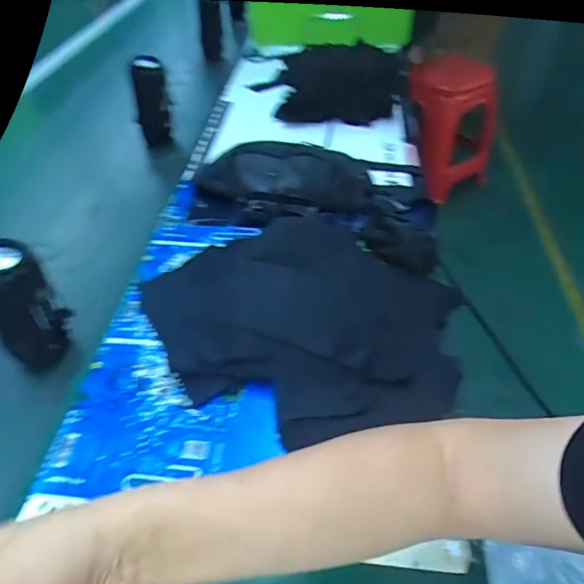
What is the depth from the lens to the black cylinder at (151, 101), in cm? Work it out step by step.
Edge pixels: (145, 55), (159, 148)
Physical size across the line of sight ≈ 16.6 cm
Size in pixels = √((159 - 145)² + (148 - 55)²) = 94 px
Focal length ≈ 460 px
Distance = focal length × physical size / size in pixels = 460 × 16.6 / 94 = 81.2 cm
